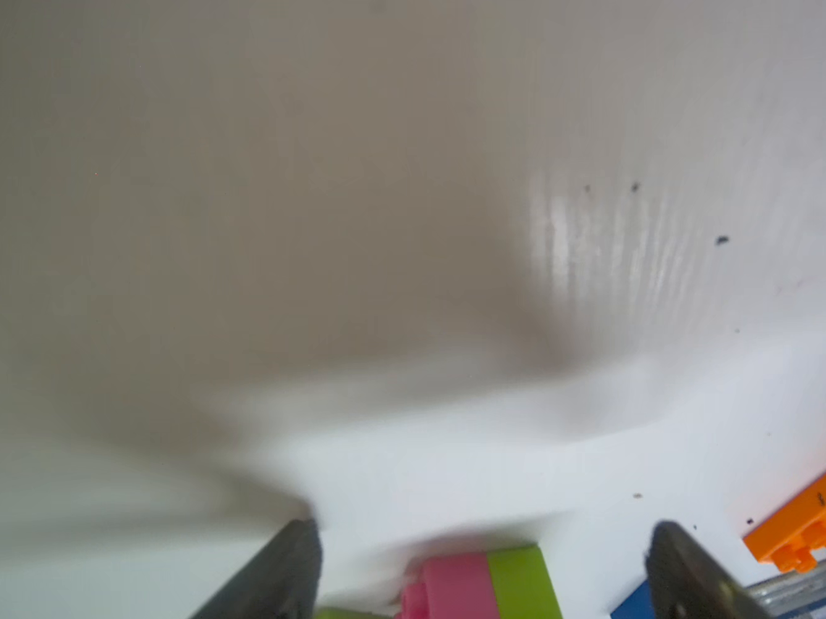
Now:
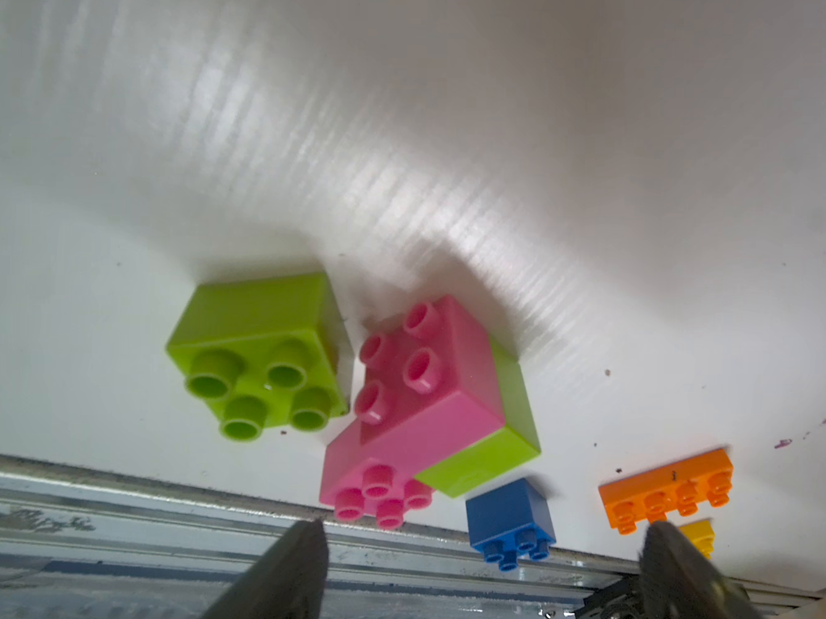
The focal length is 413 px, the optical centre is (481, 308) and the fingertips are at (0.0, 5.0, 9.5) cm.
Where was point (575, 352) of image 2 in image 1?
[588, 509]
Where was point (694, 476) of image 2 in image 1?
out of view
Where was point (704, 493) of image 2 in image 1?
out of view
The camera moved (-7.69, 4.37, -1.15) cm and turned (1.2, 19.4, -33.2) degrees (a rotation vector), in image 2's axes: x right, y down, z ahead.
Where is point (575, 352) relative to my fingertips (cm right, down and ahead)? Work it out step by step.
In image 1: (588, 509)
Lens distortion: small
With the camera's turn undone = (588, 509) rotated by (-1.2, -19.4, 33.2) degrees = (321, 510)
Disparity in x = 321 - 575 = -254 px
Pixels from centre = 321 - 481 = -160 px
Depth = (focal length * move right - pixels from centre * move ahead) / disparity = (413 * (-7.69) - (-160) * (-1.15)) / (-254) = (-3175.97 - 184) / (-254) = -3359.97 / (-254) = 13.2 cm
Right of the camera = (x - centre x) * depth / focal length = (575 - 481) * 13.2 / 413 = 3.0 cm
Down from the camera = (y - centre y) * depth / focal length = (352 - 308) * 13.2 / 413 = 1.4 cm
Offset = (right, down, depth) - fingertips = (3.0, 1.4, 13.2) - (0.0, 5.0, 9.5) = (3.0, -3.6, 3.7) cm
Would the fingertips close on that exact spot? no
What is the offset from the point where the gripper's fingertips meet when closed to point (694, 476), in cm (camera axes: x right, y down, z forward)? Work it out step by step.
In image 1: out of view, so can't triangulate
Depth by eye ~ 19.7 cm
Right of the camera ~ 10.2 cm
Down from the camera ~ 7.5 cm
Offset = (right, down, depth) - fingertips = (10.2, 7.5, 19.7) - (0.0, 5.0, 9.5) = (10.2, 2.5, 10.2) cm
Would the fingertips close on that exact spot? no
